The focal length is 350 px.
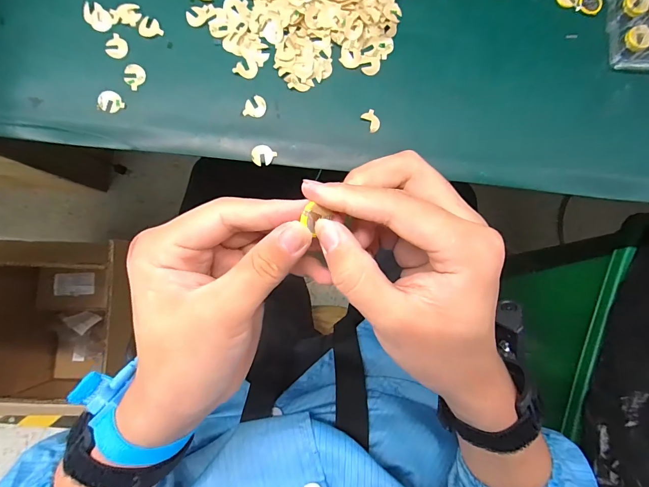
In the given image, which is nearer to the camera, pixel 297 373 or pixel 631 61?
pixel 631 61

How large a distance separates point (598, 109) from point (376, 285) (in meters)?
0.287

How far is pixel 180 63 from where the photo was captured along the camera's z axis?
307 mm

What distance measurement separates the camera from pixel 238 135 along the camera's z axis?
0.988ft

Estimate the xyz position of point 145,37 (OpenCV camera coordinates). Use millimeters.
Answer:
(-153, -178, 309)

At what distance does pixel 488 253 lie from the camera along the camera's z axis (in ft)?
0.525

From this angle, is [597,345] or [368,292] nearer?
[368,292]

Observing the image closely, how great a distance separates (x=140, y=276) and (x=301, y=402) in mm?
252

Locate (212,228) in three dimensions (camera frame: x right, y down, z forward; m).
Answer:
(-0.055, -0.008, 0.180)

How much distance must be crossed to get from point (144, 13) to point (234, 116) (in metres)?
0.118

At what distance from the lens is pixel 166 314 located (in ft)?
0.592

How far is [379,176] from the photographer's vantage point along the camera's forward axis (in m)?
0.186

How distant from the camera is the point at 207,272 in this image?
0.205 m

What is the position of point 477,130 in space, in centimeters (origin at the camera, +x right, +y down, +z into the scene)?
(13.6, -10.0, 29.8)

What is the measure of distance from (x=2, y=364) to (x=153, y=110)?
0.798 meters

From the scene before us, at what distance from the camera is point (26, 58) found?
1.023 ft

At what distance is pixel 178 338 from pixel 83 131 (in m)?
0.233

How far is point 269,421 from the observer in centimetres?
32.5

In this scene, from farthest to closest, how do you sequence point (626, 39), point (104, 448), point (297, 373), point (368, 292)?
point (297, 373) → point (626, 39) → point (104, 448) → point (368, 292)

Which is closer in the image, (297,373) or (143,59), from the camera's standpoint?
(143,59)

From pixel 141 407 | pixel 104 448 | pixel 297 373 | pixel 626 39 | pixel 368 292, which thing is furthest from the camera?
pixel 297 373

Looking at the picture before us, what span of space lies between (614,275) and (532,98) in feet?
0.954

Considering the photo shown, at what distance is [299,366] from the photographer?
0.418 meters
